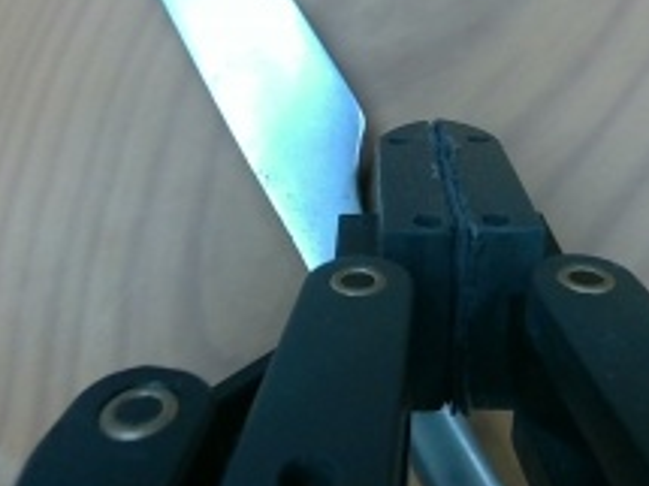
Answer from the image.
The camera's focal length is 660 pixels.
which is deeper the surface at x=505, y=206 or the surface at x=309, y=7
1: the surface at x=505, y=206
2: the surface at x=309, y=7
2
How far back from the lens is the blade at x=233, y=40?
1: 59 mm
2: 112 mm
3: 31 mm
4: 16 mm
2
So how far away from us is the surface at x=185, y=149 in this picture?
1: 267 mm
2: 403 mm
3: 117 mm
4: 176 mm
3
